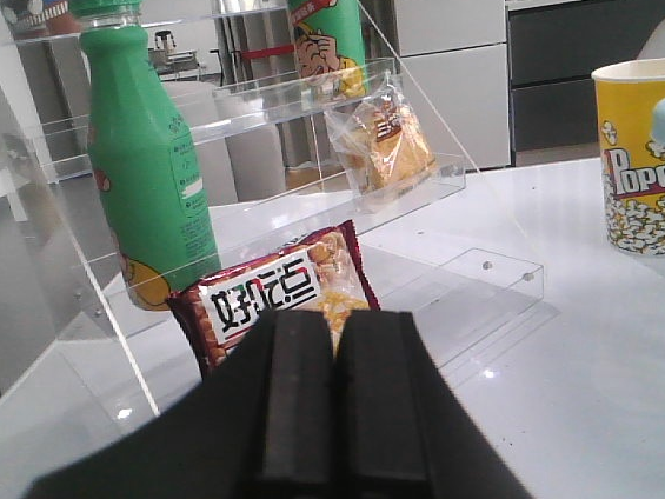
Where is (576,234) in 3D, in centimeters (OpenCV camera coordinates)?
(27.2, -1.7, 64.4)

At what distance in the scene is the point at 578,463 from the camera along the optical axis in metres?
0.35

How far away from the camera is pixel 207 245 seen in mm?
397

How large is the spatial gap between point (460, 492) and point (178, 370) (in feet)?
1.55

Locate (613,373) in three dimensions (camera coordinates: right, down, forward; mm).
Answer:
(201, 88, 419)

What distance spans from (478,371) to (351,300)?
0.386 ft

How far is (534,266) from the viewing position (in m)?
0.59

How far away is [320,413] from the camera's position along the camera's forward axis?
8.5cm

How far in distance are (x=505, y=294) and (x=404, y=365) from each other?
47.7cm

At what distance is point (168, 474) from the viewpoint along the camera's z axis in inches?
2.59

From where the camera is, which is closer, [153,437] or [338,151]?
[153,437]

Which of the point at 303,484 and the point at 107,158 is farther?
the point at 107,158

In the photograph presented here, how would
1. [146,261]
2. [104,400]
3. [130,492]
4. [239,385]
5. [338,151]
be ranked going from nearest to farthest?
[130,492] < [239,385] < [146,261] < [104,400] < [338,151]

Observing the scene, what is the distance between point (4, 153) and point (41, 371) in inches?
9.20

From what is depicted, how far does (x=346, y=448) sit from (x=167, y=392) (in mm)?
440

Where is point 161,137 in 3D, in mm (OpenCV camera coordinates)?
(-106, -70, 357)

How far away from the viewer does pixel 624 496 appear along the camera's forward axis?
1.062ft

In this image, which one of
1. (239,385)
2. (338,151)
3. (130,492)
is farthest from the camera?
(338,151)

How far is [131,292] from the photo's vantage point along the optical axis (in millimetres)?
386

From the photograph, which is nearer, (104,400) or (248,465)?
(248,465)

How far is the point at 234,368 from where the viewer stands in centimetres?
9.1

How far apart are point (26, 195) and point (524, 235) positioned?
0.50m

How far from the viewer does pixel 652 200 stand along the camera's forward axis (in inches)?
21.41
